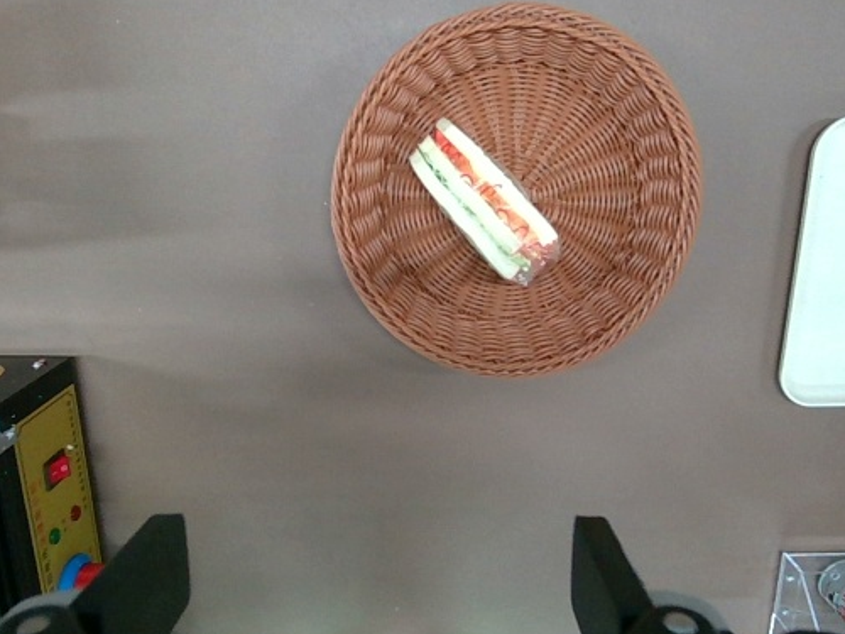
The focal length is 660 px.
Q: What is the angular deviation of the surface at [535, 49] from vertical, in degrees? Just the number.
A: 29
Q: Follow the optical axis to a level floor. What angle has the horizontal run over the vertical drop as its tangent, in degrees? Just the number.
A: 16
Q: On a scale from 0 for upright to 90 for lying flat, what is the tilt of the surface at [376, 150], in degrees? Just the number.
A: 34
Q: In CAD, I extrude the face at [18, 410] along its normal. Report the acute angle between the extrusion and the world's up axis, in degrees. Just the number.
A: 89
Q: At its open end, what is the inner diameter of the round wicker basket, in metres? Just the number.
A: 0.276
